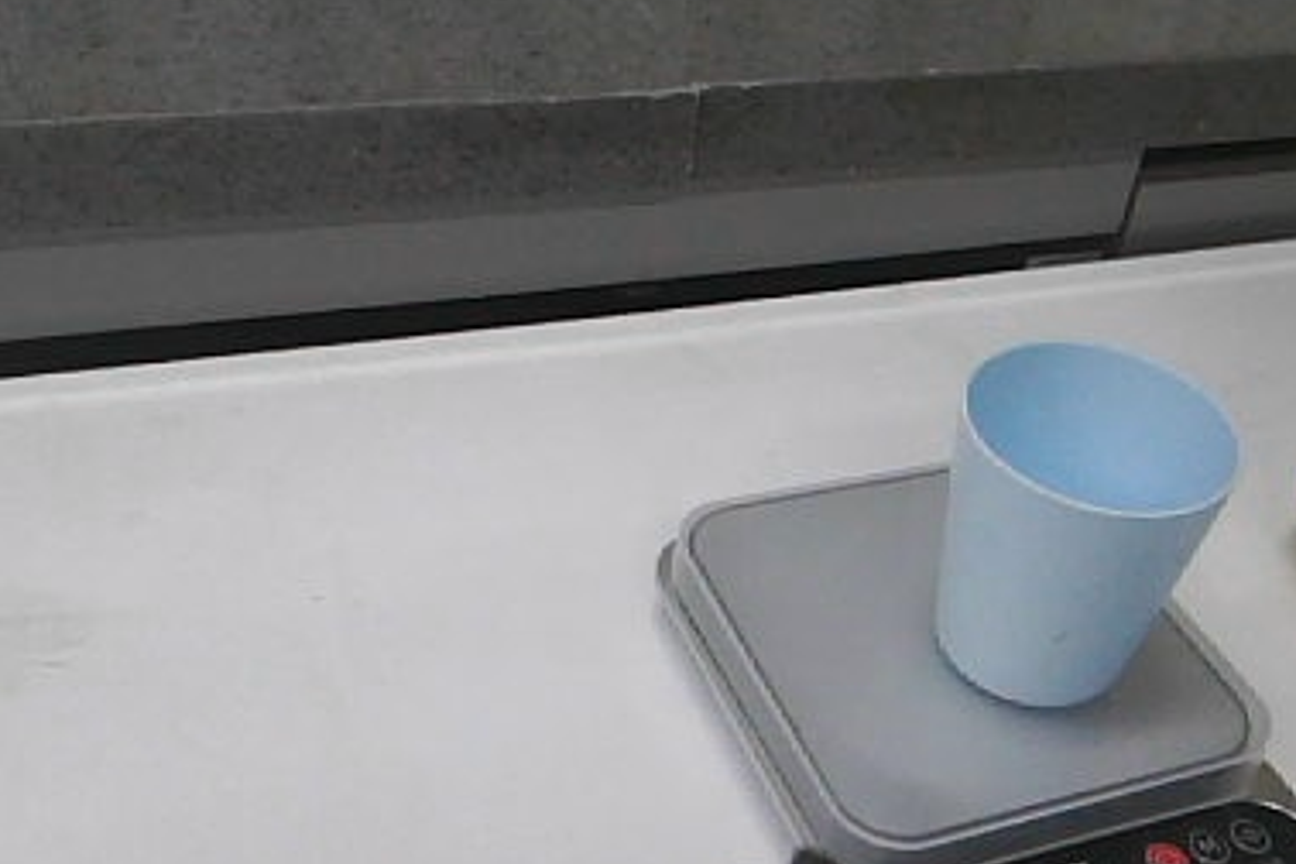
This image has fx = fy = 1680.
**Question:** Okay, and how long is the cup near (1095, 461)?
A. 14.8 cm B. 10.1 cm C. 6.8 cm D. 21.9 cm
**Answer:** B. 10.1 cm

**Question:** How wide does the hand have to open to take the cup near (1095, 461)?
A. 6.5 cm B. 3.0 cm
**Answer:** A. 6.5 cm

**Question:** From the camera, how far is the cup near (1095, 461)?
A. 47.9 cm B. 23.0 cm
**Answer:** A. 47.9 cm

